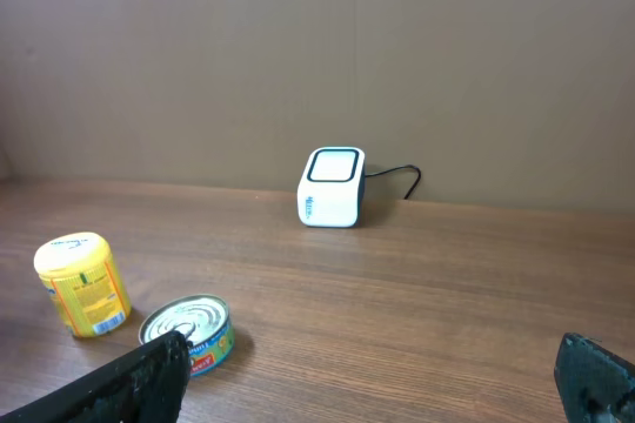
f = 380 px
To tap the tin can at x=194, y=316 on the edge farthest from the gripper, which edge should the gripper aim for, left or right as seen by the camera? left
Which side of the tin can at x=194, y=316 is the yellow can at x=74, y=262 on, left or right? left
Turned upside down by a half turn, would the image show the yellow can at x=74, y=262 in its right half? yes
